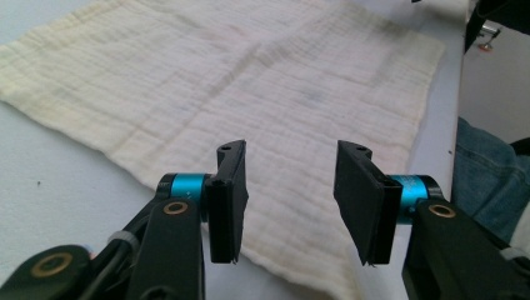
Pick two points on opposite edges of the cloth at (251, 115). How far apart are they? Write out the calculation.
Real span ≈ 29.8 cm
Opposite edges: (30, 32), (401, 172)
Apparent span = √((401 − 30)² + (172 − 32)²) = 397 px
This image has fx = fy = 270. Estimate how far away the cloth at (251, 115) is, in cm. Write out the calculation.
Depth = focal length × real span / apparent span = 270 × 29.8 / 397 = 20.3 cm
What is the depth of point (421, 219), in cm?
6.6
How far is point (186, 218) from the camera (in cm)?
6.5
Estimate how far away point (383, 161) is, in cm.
17.9
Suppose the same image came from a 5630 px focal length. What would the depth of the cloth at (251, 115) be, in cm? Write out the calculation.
Depth = focal length × real span / apparent span = 5630 × 29.8 / 397 = 422.6 cm
